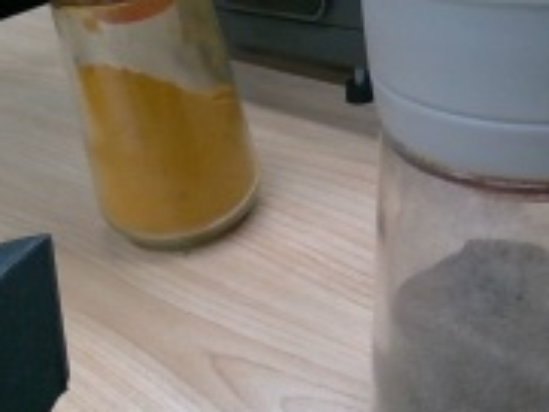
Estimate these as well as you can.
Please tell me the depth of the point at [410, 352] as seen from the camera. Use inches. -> roughly 5.3 inches
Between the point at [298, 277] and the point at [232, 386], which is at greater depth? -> the point at [298, 277]
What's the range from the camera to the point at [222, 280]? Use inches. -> roughly 10.6 inches
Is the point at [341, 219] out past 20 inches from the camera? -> no
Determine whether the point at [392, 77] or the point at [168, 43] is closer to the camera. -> the point at [392, 77]
